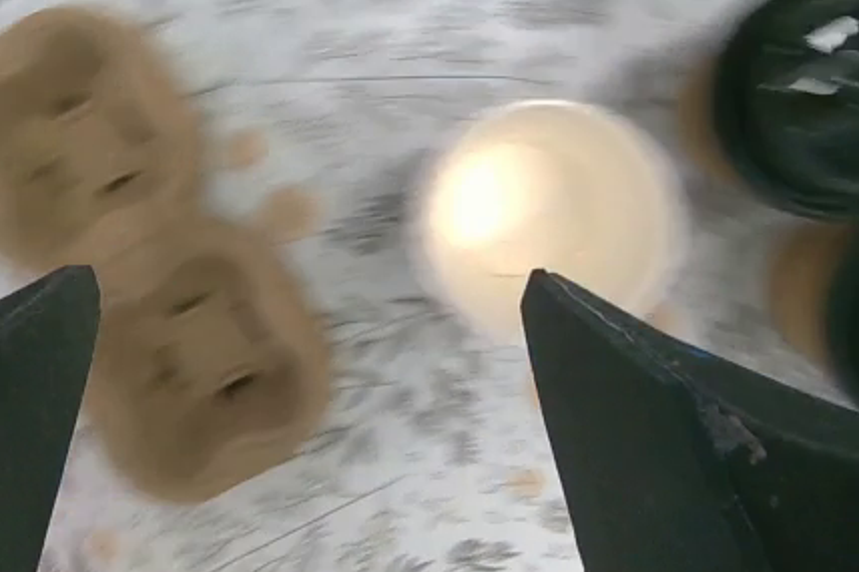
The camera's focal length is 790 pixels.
For a person facing the camera, which one is on their left, the lid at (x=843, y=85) or the cup?
1. the lid
2. the cup
1.
Reading the photo as a north-up map, which of the cup or the lid would you reach first when walking in from its northern edge?
1. the cup
2. the lid
2.
Pushing the lid over toward the cup: left or right, camera view?
1. left
2. right
1.
